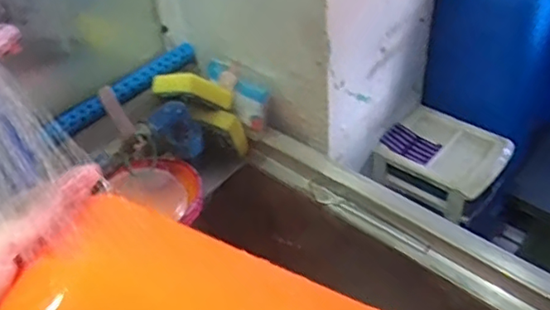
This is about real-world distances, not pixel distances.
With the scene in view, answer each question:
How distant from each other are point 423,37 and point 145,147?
443 millimetres

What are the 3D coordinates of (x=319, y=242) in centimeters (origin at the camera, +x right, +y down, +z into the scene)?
(5.8, 11.5, 76.1)

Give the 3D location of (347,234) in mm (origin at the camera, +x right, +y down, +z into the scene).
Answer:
(88, 96, 703)

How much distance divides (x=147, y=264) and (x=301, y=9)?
0.40 metres

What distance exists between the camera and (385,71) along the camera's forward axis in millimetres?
781

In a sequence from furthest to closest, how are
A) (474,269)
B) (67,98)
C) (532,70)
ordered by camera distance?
1. (532,70)
2. (67,98)
3. (474,269)

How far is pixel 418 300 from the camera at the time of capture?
69.4 cm

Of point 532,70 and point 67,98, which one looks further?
point 532,70

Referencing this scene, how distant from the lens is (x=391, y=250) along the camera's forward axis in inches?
26.01

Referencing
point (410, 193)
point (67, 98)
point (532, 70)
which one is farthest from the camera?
point (532, 70)

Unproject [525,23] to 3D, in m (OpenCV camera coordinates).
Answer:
(0.366, -0.192, 0.843)

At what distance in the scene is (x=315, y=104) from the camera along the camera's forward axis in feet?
2.36

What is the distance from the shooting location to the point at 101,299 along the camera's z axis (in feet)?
1.03

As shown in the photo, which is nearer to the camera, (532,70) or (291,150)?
(291,150)

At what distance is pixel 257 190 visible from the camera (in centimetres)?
78.8

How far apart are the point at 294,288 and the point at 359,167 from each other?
456mm

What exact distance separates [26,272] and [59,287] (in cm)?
1.9

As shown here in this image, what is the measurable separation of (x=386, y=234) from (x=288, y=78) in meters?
0.23

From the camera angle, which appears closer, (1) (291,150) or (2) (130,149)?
(2) (130,149)

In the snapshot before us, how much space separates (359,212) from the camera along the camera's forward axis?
0.69 metres

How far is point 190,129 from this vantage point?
2.373 ft

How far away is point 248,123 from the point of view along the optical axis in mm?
766

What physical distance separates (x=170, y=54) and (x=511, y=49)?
52.2 cm
